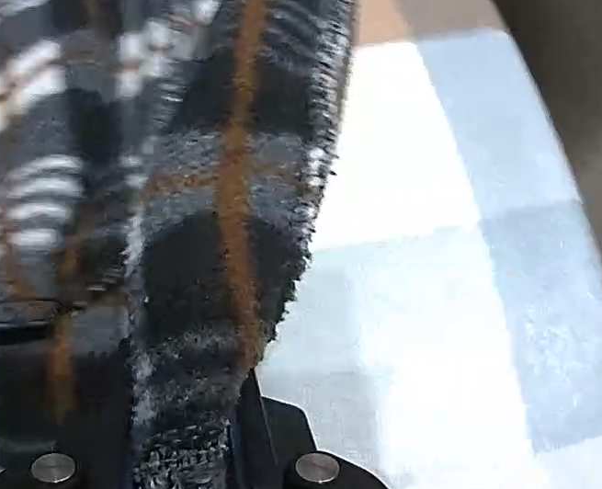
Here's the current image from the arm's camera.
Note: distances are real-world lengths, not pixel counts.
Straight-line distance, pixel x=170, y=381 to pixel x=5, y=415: 5.5 cm.
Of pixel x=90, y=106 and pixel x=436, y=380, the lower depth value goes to pixel x=436, y=380.
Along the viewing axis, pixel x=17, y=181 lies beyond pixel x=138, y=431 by 5.2 cm.
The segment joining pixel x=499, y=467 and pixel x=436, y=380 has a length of 2.5 cm.
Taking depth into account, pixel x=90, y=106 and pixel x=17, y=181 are 3.1 cm apart.
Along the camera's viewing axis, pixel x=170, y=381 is 8.9 cm out.
